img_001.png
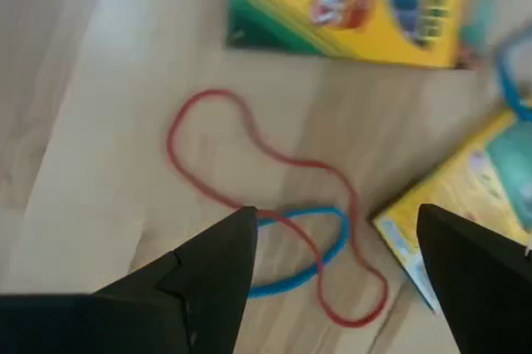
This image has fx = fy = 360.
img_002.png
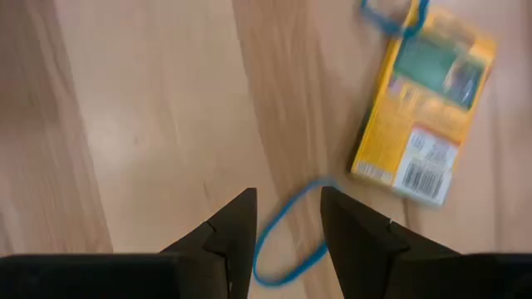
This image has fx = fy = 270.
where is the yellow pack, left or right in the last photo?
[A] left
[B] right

B

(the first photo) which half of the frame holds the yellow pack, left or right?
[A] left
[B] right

B

